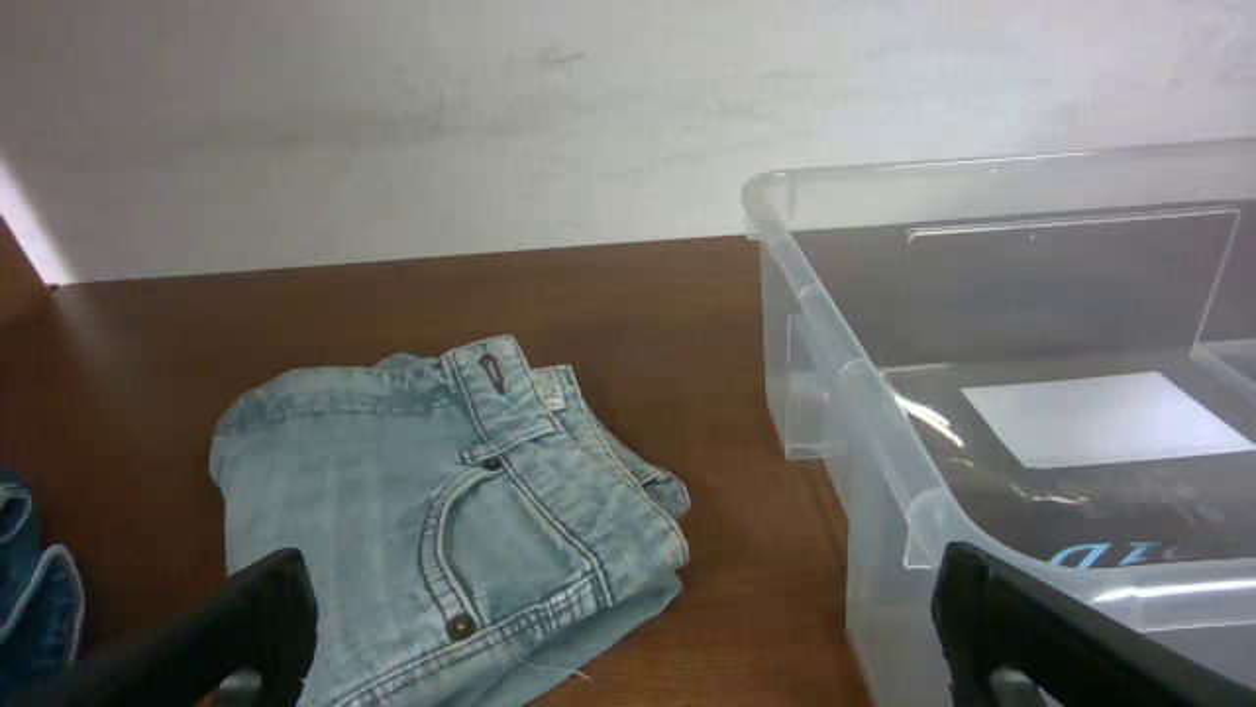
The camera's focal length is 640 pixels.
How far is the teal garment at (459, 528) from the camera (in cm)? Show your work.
Real span ~ 20.1 cm
Edges: (227, 567), (684, 491)
Apparent span = sqrt((684 - 227)**2 + (567 - 491)**2) = 463 px
Depth = focal length * real span / apparent span = 640 * 20.1 / 463 = 27.8 cm
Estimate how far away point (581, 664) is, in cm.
26.0
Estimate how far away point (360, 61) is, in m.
0.53
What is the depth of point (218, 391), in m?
0.45
